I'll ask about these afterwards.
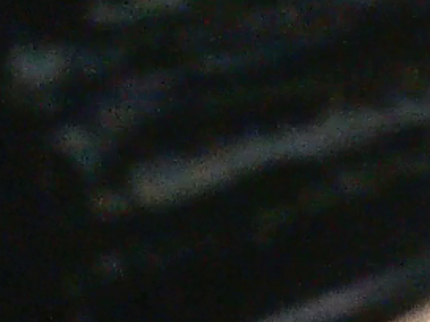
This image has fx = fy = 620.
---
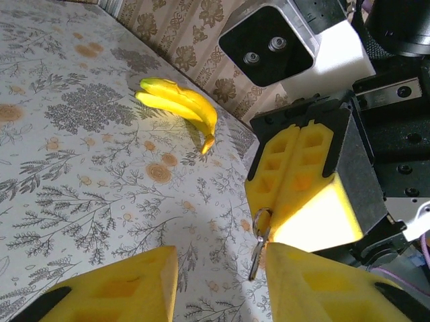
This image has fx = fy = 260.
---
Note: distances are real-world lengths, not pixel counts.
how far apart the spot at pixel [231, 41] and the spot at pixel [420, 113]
I get 10.1 centimetres.
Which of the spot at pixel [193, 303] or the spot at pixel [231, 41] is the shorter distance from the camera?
the spot at pixel [231, 41]
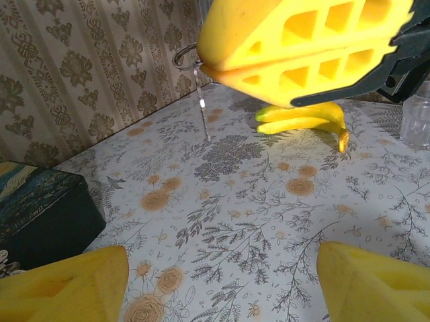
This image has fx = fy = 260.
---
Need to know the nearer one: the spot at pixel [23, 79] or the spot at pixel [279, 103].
It's the spot at pixel [279, 103].
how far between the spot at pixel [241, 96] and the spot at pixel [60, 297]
Close to 69.5 centimetres.
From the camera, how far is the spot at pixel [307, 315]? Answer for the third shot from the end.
Approximately 11.2 centimetres.
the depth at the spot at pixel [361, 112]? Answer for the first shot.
Roughly 11.2 centimetres from the viewpoint.
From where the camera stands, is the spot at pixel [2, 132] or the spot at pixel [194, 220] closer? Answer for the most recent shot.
Pretty sure it's the spot at pixel [194, 220].
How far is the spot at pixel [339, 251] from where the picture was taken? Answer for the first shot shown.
Around 11.3 centimetres.
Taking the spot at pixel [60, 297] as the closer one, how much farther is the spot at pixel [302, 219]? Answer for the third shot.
Something like 27.4 centimetres.
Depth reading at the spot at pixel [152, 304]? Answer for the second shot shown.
Depth: 6.5 centimetres.
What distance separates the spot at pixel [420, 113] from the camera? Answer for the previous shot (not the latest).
Its depth is about 12.7 centimetres.
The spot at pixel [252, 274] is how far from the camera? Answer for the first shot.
Estimated at 11.0 centimetres.
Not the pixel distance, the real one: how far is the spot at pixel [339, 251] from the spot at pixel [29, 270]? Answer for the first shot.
They're about 5.4 centimetres apart.
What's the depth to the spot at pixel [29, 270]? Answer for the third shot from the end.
Looks like 10.4 centimetres.
